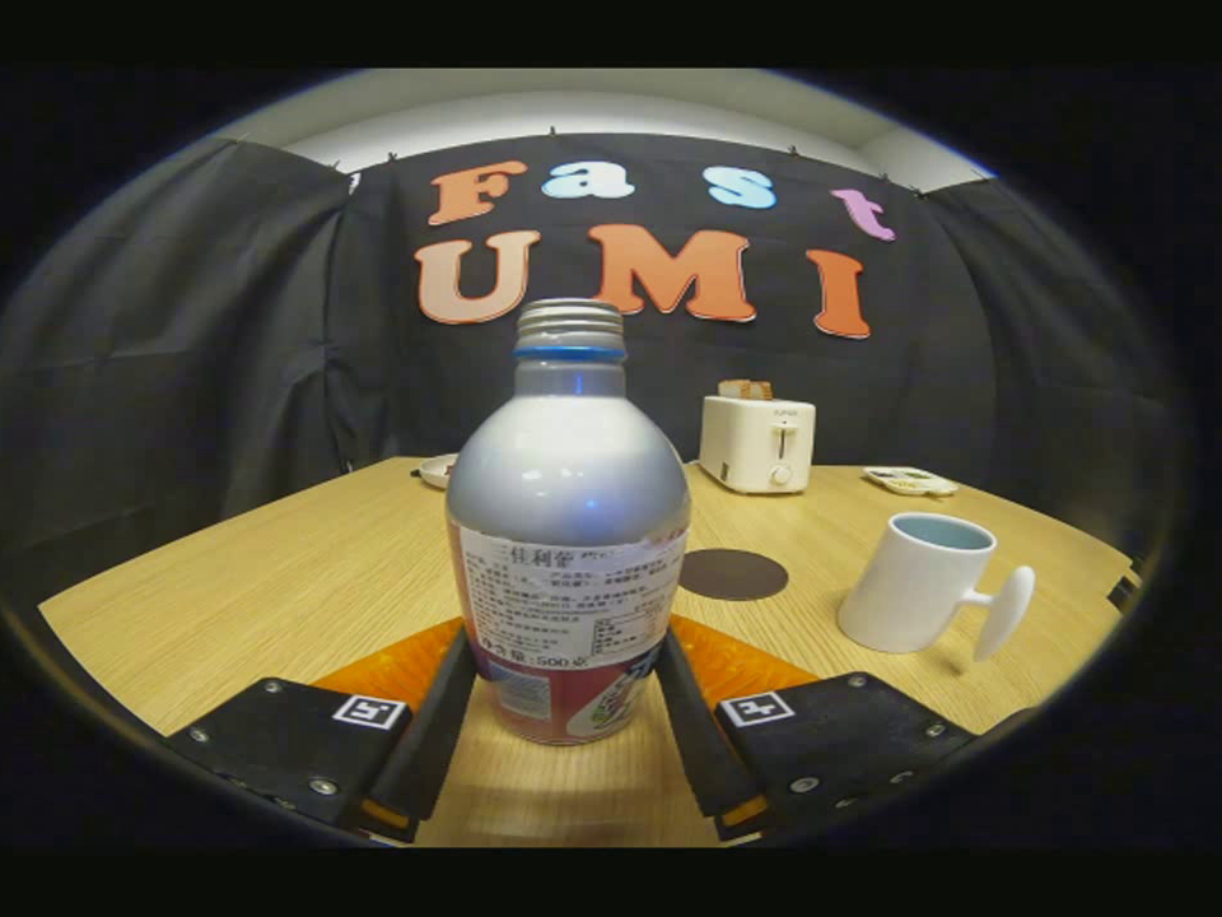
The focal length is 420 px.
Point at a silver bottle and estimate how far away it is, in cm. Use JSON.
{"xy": [568, 492], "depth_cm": 9.1}
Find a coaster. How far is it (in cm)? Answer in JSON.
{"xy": [726, 575], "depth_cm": 32.1}
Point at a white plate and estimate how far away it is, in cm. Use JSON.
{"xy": [432, 479], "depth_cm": 62.0}
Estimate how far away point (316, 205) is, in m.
0.83
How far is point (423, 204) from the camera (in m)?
0.89
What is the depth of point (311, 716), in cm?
6.7
